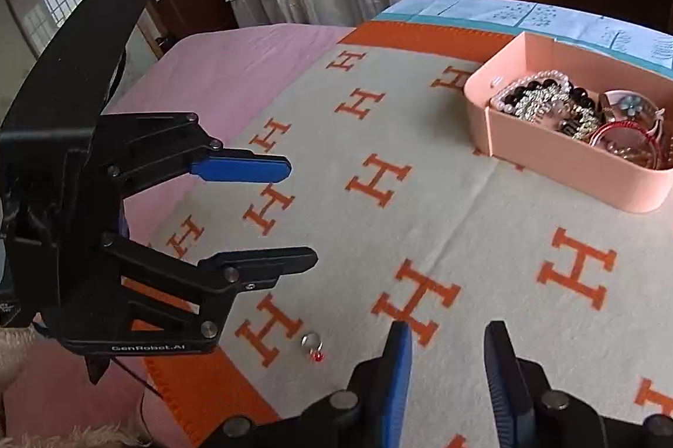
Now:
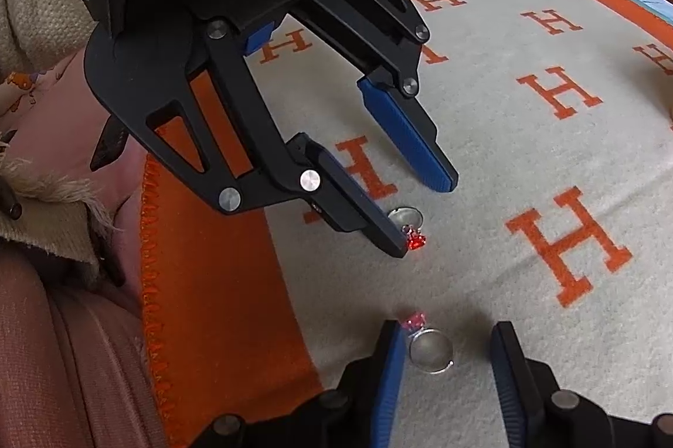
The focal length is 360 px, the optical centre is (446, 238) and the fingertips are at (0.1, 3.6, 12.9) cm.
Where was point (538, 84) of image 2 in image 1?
[360, 183]
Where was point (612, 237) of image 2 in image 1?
[442, 282]
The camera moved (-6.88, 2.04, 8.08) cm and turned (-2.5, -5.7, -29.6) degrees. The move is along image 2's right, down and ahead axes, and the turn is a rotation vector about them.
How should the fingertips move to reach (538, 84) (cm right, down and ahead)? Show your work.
Match in image 1: (360, 183)
Lens distortion: too large to triangulate
Estimated depth ~ 21.5 cm
Right of the camera ~ 6.0 cm
Down from the camera ~ -10.1 cm
From the fingertips = (right, down, depth) - fingertips = (6.0, -10.1, 21.5) - (0.1, 3.6, 12.9) = (5.9, -13.7, 8.6) cm
Between the fingers? no
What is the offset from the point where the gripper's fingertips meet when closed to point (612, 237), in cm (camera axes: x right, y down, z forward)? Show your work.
Match in image 1: (442, 282)
Lens distortion: too large to triangulate
Estimated depth ~ 15.4 cm
Right of the camera ~ 7.7 cm
Down from the camera ~ 0.0 cm
From the fingertips = (right, down, depth) - fingertips = (7.7, 0.0, 15.4) - (0.1, 3.6, 12.9) = (7.6, -3.6, 2.5) cm
Between the fingers? no
